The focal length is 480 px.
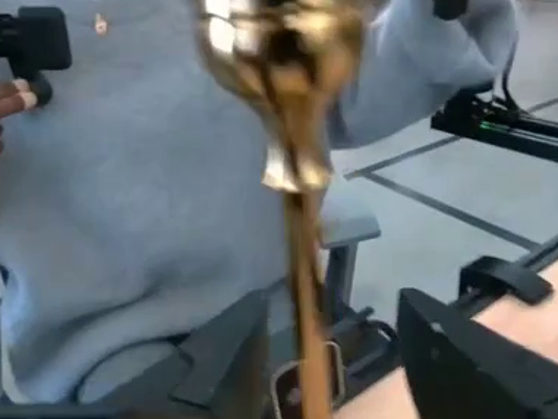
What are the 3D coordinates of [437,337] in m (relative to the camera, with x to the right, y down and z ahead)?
(0.028, 0.022, 0.081)

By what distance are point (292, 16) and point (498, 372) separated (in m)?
0.057

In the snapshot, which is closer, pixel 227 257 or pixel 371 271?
pixel 227 257

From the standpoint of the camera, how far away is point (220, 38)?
0.065m

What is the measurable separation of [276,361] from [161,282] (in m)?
0.236

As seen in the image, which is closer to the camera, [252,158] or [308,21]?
[308,21]

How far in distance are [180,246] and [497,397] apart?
0.389 metres

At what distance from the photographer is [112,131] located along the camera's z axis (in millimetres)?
386

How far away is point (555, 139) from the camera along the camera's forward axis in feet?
1.789

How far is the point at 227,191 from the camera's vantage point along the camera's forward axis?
43.9 cm

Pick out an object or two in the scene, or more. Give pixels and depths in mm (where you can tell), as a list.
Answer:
- grey sweatshirt (153, 180): 409 mm
- slim stem (306, 239)

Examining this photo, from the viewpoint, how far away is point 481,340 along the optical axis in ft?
0.248

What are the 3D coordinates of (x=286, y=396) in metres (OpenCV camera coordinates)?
(0.004, 0.095, 0.237)

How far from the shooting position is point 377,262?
1.836 metres

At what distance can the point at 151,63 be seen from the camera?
0.392m

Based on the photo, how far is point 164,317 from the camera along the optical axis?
45.1 cm

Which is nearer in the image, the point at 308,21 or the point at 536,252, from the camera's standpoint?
the point at 308,21

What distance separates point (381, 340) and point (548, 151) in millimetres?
369
